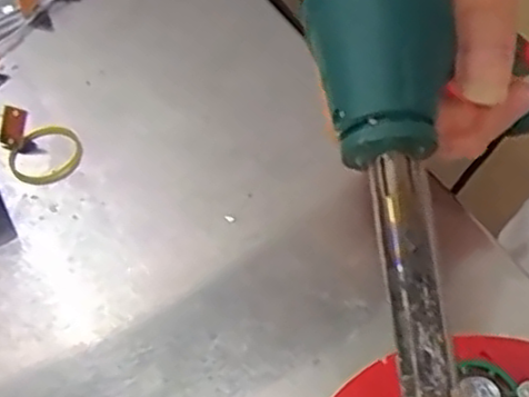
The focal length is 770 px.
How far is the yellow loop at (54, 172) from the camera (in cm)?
33.0
